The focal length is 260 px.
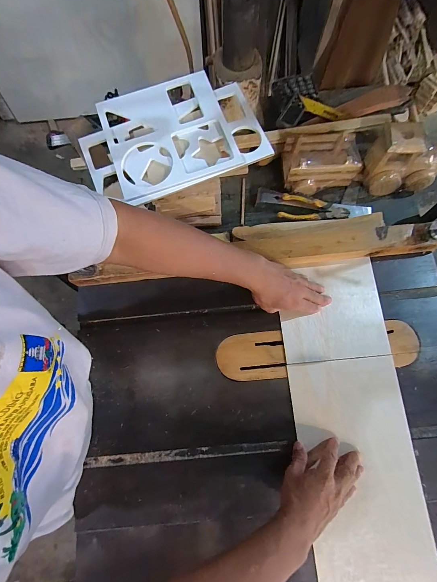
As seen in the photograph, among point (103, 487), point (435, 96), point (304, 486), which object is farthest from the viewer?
point (435, 96)

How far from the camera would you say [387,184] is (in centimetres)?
58.5

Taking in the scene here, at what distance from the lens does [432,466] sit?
45.7 centimetres

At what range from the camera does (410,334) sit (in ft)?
1.715

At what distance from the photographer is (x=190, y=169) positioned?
454mm

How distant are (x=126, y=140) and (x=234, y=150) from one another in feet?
0.616

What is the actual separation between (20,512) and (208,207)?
0.531 metres

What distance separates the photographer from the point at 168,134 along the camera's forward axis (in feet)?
1.559

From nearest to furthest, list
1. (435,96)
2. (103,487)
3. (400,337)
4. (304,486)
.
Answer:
1. (304,486)
2. (103,487)
3. (400,337)
4. (435,96)

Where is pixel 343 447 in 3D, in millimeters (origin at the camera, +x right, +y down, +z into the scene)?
(228, 289, 460)

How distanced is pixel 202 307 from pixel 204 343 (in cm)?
7.6

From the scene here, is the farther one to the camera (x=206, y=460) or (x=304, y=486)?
(x=206, y=460)

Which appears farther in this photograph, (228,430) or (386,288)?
(386,288)

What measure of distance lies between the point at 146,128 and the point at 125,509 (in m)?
0.682

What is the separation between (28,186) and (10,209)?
2.7 centimetres

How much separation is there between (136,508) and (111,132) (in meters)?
0.674

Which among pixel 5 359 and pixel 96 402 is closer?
pixel 5 359

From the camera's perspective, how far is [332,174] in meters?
0.563

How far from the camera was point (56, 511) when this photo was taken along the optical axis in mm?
392

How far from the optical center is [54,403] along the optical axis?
0.901 ft

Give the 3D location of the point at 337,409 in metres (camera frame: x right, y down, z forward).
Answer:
(0.226, 0.230, 0.484)

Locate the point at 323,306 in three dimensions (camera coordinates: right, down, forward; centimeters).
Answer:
(21.1, 3.6, 53.5)

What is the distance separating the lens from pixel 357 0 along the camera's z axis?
58.9 centimetres
